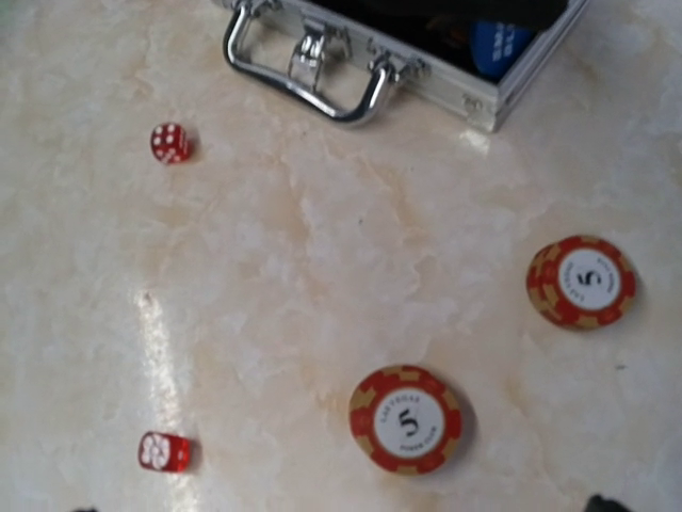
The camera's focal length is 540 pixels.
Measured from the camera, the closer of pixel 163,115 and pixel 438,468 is pixel 438,468.
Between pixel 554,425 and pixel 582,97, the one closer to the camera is pixel 554,425.
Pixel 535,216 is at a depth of 241 millimetres.
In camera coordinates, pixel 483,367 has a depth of 217 millimetres.
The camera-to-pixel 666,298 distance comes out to 217 millimetres.
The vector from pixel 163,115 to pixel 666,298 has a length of 273 millimetres.
